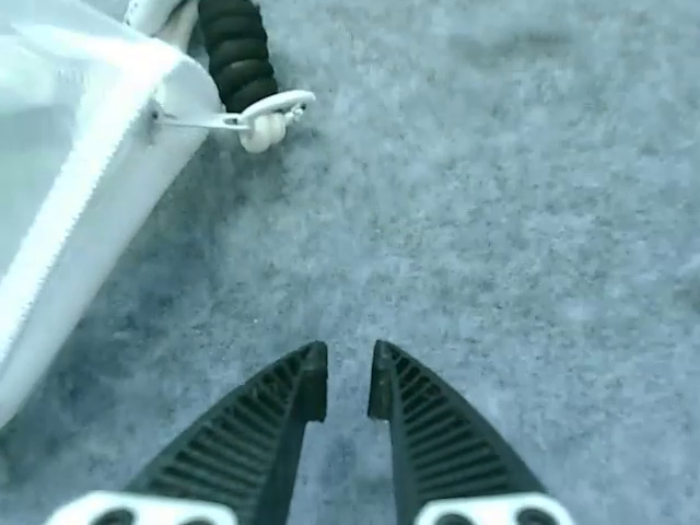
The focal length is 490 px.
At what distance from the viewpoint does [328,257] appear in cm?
14.2

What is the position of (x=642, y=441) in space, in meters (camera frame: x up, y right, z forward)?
(-0.046, 0.072, 0.126)

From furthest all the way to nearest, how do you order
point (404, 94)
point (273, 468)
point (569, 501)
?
point (404, 94)
point (569, 501)
point (273, 468)

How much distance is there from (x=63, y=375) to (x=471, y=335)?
0.119 metres

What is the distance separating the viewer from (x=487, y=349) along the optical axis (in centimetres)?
13.4

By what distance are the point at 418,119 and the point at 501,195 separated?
0.033m

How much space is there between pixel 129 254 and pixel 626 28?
0.524ft

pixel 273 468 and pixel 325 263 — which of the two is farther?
pixel 325 263

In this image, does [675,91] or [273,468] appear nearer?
[273,468]

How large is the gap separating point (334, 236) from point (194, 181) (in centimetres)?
4.7

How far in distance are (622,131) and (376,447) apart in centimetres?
11.1

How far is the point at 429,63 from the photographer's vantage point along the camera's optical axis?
14.7 cm

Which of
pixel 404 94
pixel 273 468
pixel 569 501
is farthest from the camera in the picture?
pixel 404 94

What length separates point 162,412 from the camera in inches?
5.55

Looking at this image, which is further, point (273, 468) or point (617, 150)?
point (617, 150)

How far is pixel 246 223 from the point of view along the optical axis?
0.146 m

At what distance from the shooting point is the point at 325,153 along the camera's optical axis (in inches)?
5.77

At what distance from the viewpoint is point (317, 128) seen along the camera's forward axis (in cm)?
14.8

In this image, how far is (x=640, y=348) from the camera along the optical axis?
5.11 inches

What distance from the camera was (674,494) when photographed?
12.4 cm

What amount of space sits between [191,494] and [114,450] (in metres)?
0.077

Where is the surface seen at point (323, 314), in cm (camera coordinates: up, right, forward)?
(-1.4, -1.1, 13.9)

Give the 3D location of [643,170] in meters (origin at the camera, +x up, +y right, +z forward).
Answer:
(0.026, 0.077, 0.136)
